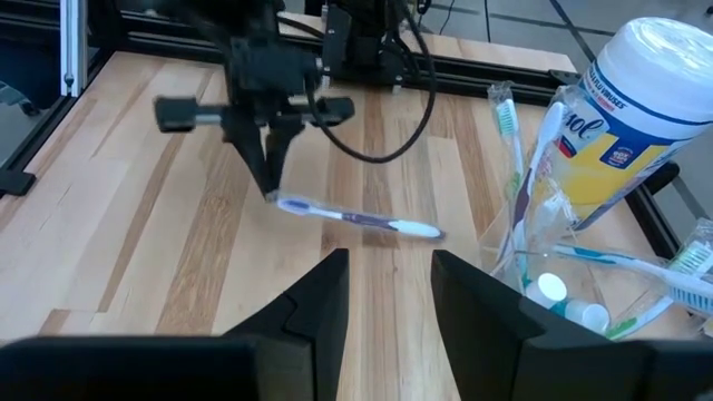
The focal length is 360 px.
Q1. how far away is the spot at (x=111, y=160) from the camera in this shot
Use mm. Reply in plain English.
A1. That's 402 mm.

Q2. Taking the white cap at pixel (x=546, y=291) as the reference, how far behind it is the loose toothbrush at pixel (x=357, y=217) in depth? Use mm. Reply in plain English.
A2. About 126 mm.

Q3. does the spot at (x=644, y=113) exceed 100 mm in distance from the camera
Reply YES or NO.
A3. YES

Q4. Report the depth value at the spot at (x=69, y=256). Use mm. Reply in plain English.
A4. Estimated at 332 mm.

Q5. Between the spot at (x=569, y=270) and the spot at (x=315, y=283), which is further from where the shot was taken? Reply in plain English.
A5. My answer is the spot at (x=569, y=270).

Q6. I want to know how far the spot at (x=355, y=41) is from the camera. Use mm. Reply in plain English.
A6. I'd say 515 mm.

